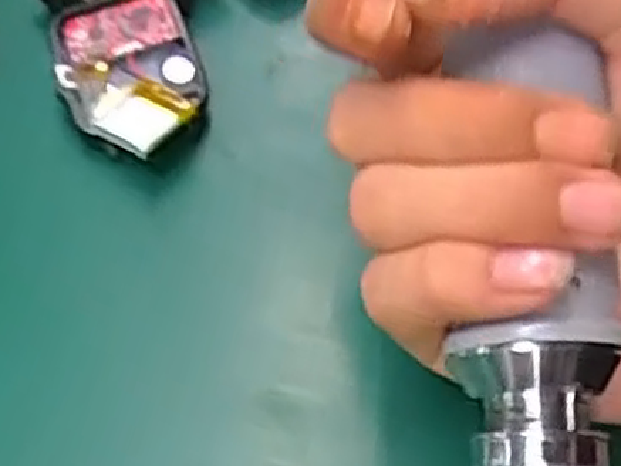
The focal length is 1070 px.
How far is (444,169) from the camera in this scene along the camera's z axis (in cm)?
18.9

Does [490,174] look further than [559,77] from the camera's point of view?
No

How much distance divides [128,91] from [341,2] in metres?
0.11

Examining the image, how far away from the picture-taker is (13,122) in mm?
305

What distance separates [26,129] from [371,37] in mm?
146

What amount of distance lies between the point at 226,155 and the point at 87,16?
5.7 cm

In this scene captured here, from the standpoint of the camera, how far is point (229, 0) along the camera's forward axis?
0.33 meters

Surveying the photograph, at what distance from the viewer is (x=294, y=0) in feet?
1.04

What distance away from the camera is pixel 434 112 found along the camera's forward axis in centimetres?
19.1

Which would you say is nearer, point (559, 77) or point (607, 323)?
point (607, 323)

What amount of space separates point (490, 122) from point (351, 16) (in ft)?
0.10

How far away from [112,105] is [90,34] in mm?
25

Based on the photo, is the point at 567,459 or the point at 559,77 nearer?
the point at 567,459

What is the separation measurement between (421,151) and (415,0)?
0.087 feet

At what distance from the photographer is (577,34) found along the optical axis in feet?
0.66

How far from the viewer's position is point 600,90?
0.21 m

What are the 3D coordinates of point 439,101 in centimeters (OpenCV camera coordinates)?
(2.3, -2.3, 19.1)

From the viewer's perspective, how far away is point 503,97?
7.42 inches

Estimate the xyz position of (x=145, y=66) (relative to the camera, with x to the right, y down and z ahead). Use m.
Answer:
(-0.046, -0.046, 0.300)

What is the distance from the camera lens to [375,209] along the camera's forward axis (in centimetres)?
19.9

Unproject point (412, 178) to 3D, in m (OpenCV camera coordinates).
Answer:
(0.019, -0.010, 0.193)
